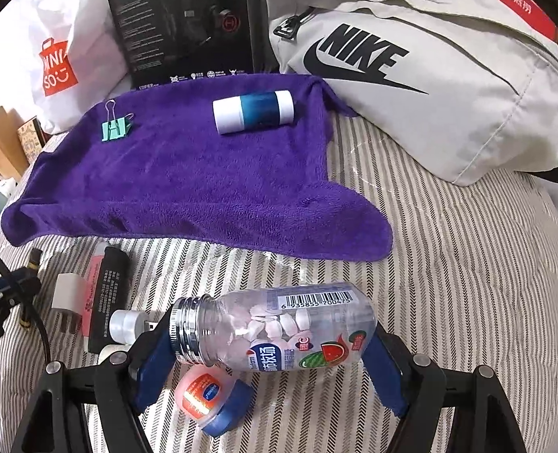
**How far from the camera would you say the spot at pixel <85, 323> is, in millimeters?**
Around 125 millimeters.

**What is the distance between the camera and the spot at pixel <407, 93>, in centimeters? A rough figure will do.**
Around 17 centimeters.

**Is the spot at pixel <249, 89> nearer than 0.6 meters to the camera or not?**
Yes.

